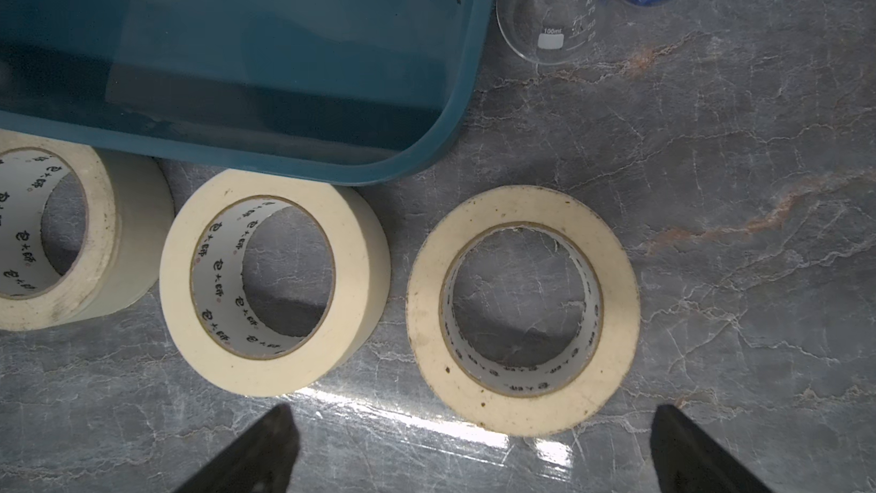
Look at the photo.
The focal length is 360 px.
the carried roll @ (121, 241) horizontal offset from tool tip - Left 198 mm.
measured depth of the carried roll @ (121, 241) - 204 mm.
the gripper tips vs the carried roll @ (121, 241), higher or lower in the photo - Lower.
